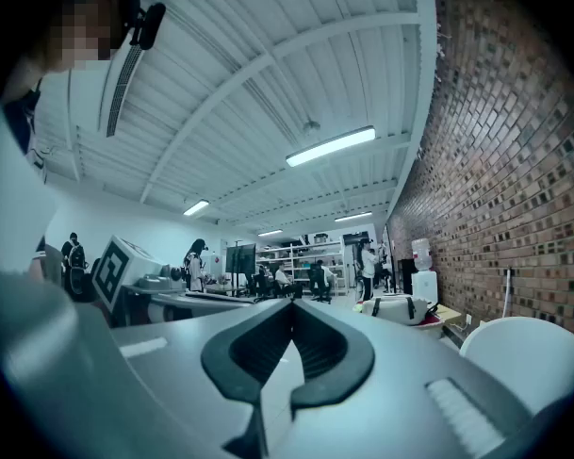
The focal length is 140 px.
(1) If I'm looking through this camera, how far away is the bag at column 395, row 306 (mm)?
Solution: Approx. 585 mm
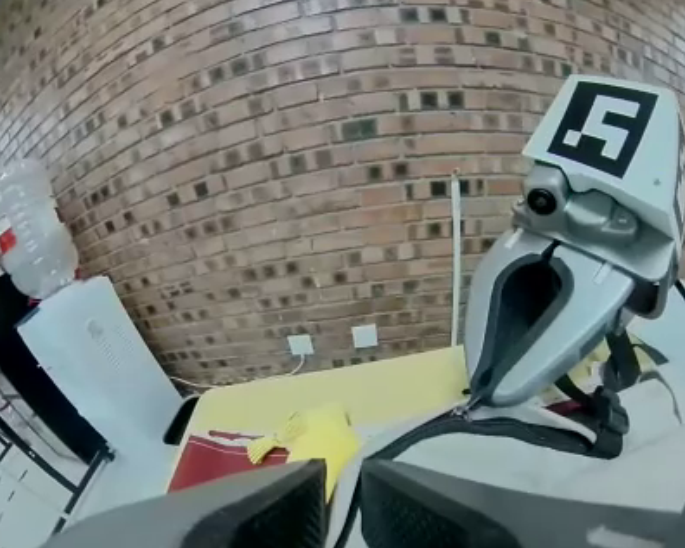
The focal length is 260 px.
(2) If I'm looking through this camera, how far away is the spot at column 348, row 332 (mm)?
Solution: Approx. 942 mm
